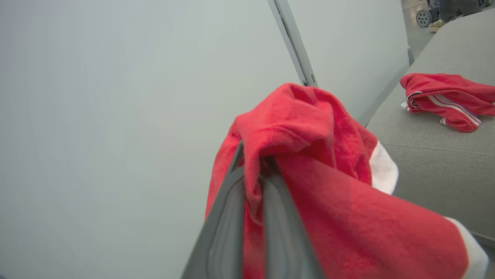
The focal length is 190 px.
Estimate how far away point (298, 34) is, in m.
0.700
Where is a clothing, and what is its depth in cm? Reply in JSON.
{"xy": [442, 94], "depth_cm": 39.6}
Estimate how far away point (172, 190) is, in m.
0.508
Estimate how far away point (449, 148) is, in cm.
39.2
